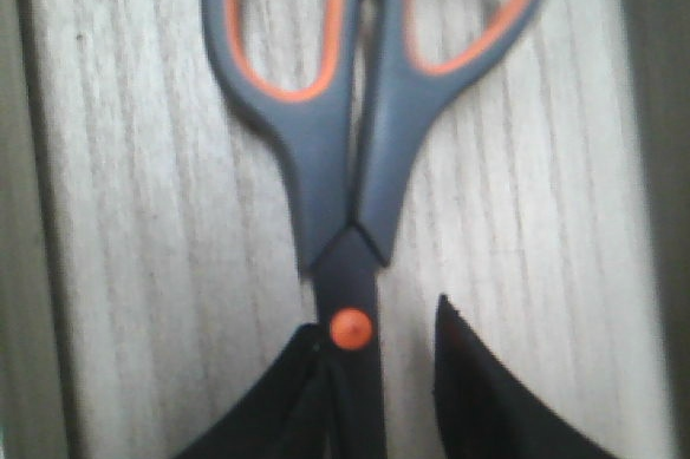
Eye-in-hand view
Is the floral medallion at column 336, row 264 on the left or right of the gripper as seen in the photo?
The camera can't see the floral medallion from here.

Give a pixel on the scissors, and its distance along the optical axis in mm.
column 319, row 155, 146 mm

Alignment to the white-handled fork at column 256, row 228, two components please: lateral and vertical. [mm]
There isn't a white-handled fork in this view.

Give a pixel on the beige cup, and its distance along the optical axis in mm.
I don't see any beige cup in this image.

